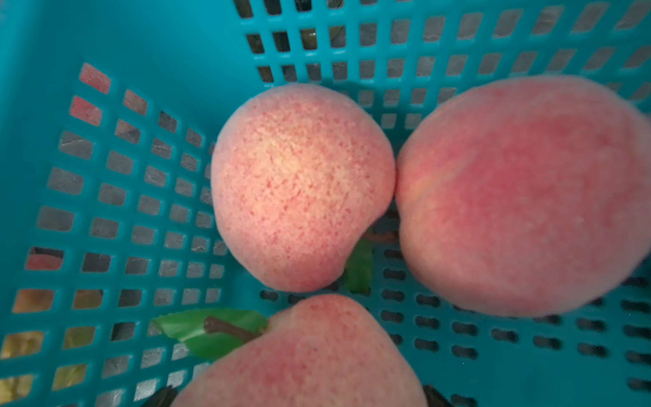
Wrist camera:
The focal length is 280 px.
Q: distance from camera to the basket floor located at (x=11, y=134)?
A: 2.5 inches.
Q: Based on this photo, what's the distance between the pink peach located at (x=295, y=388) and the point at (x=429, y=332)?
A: 3.4 inches.
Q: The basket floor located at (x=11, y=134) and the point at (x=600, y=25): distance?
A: 6.5 inches.
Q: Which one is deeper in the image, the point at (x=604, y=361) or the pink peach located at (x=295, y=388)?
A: The point at (x=604, y=361).
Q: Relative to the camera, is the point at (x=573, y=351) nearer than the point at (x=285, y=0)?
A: Nope.
